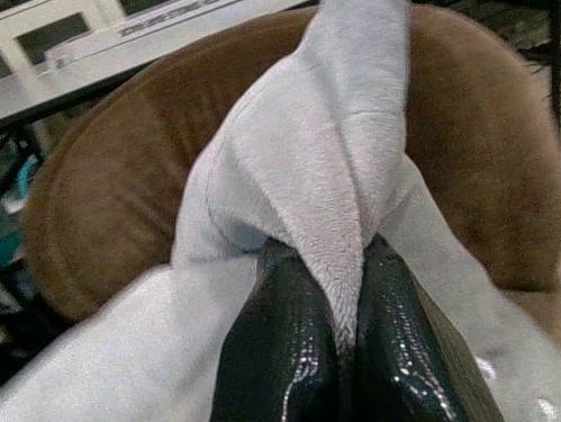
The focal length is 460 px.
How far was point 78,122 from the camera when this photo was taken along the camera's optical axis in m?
0.859

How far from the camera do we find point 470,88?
58.8 centimetres

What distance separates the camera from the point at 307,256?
73mm

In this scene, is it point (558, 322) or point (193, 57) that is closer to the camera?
point (558, 322)

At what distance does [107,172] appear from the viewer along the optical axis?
808 millimetres

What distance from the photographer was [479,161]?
0.563m

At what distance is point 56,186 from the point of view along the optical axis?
2.560 ft

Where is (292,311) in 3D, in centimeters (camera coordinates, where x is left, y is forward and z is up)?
(-0.2, 6.4, -1.4)

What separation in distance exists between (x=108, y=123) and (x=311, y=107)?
0.821m

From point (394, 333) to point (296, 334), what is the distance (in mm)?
13

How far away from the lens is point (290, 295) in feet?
0.217

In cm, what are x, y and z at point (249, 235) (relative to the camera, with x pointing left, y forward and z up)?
(0.7, 9.9, -0.5)

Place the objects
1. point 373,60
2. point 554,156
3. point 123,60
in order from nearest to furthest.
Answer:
point 373,60 < point 554,156 < point 123,60

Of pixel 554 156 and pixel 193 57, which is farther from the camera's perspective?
pixel 193 57

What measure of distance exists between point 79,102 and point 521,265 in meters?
0.875

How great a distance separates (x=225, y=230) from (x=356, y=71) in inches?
1.90

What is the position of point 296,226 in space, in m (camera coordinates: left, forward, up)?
(-0.003, 0.076, -0.003)

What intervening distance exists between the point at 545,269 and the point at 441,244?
53.9cm

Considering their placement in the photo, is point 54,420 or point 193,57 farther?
point 193,57

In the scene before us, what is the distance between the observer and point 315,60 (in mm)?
98

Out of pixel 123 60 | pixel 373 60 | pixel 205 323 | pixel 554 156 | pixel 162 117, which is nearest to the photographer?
pixel 373 60

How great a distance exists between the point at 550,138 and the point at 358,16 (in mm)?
537

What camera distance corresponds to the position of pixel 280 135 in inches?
3.57
